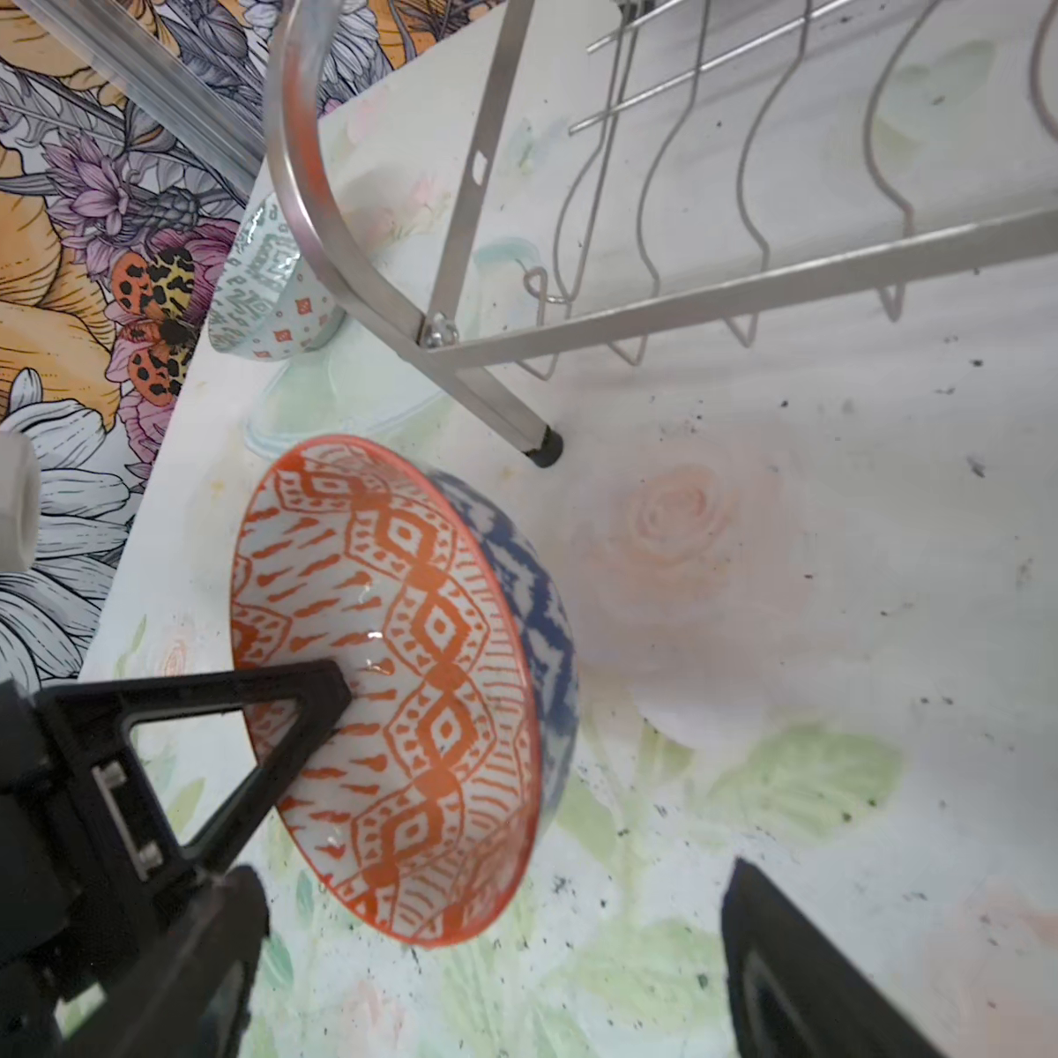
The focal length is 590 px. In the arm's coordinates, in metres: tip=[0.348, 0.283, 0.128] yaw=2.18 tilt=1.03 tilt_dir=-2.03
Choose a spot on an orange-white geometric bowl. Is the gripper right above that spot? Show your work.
Orange-white geometric bowl: at (362, 578)
Spot straight below the gripper: (727, 856)
Gap right in the picture ≈ -0.075 m
Gap up in the picture ≈ 0.076 m
Picture right, in the arm's axes = (cos(yaw), sin(yaw)) = (cos(2.18), sin(2.18)) = (-0.572, 0.820)
Picture up, in the arm's axes = (-sin(yaw), cos(yaw)) = (-0.820, -0.572)
Move = gap right × picture right + gap up × picture up = -0.075 × (-0.572, 0.820) + 0.076 × (-0.820, -0.572) = (-0.019, -0.105) m
Goal = tip + move = (0.348, 0.283) + (-0.019, -0.105) = (0.329, 0.178) m
Distance to move = √((-0.019)² + (-0.105)²) = 0.107 m
Lined up (within 0.02 m)? 0.107 ≥ 0.02, so no
